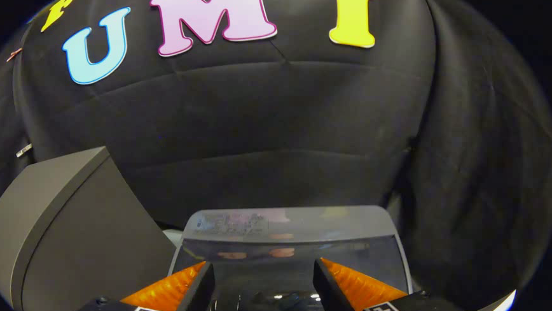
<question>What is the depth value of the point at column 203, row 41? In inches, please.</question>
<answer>about 14.9 inches</answer>
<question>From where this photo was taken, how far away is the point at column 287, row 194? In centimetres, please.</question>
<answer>about 66.5 centimetres</answer>
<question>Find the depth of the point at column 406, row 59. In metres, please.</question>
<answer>about 0.412 metres</answer>
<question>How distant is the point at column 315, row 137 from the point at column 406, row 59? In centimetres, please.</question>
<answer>about 38.7 centimetres</answer>
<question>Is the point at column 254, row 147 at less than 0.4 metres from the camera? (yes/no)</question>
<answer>no</answer>
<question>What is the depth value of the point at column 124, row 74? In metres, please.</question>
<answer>about 0.392 metres</answer>
